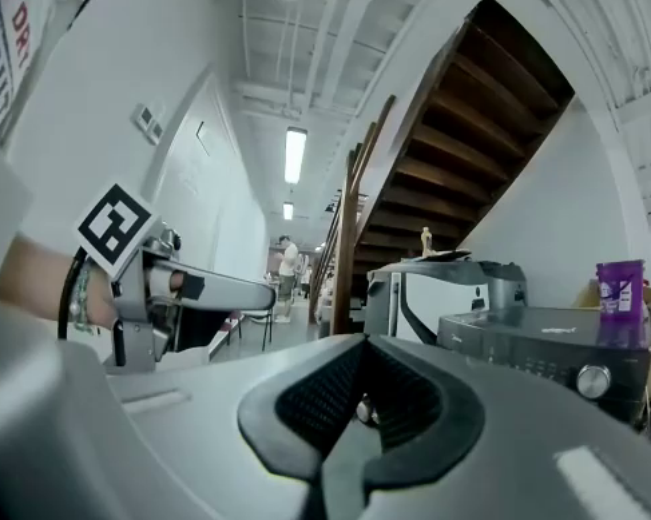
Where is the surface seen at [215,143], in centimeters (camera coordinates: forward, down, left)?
(139.9, -87.8, 90.3)

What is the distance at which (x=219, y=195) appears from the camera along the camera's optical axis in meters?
1.79

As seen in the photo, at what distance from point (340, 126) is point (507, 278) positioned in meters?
2.15

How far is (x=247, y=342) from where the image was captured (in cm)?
255.8

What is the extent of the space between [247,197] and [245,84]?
1.64 metres

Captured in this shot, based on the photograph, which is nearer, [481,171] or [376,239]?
[481,171]

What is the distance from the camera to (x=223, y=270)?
219.2cm

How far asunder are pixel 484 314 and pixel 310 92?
1.76 meters

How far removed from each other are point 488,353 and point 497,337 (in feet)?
0.17

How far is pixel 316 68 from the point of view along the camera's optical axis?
3.330 feet

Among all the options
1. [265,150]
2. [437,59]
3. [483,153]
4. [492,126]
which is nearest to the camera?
[437,59]

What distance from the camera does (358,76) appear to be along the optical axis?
4.181 feet

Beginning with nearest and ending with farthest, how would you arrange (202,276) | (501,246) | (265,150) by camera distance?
(202,276), (501,246), (265,150)

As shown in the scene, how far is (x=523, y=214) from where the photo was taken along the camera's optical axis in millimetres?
1207

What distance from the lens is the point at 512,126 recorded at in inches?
38.04

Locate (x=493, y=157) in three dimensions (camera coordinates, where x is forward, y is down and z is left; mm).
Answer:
(1238, -892, -1450)

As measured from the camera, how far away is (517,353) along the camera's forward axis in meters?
0.31

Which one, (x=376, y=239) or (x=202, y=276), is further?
(x=376, y=239)

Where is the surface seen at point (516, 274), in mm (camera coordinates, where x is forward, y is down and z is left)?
(1084, 151, -1383)

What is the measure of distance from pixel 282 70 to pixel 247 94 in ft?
1.15

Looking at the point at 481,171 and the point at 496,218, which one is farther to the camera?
the point at 496,218

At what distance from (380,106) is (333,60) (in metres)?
0.57

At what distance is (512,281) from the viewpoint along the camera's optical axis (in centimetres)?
106.0
